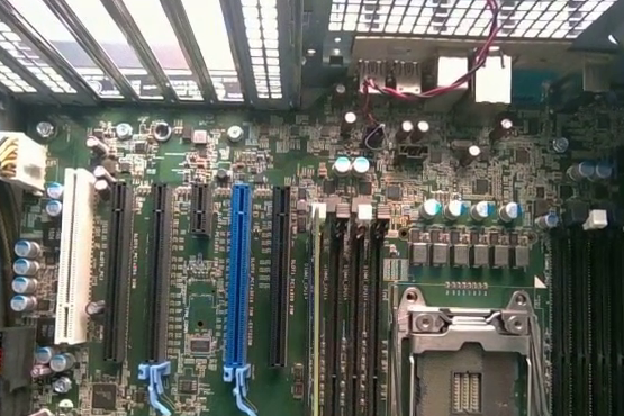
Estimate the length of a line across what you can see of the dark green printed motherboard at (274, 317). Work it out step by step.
Physical span ≈ 26.3 cm
Edge pixels: (76, 322), (594, 309)
Span in pixels = √((594 − 76)² + (322 − 309)²) = 518 px
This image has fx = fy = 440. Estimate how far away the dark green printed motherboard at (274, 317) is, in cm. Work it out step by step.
Depth = focal length × physical span / span in pixels = 440 × 26.3 / 518 = 22.3 cm
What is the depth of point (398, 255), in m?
0.228
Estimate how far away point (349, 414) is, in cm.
22.1
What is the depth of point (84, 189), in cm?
21.9
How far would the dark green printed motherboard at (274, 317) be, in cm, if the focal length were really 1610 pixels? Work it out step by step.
Depth = focal length × physical span / span in pixels = 1610 × 26.3 / 518 = 81.7 cm
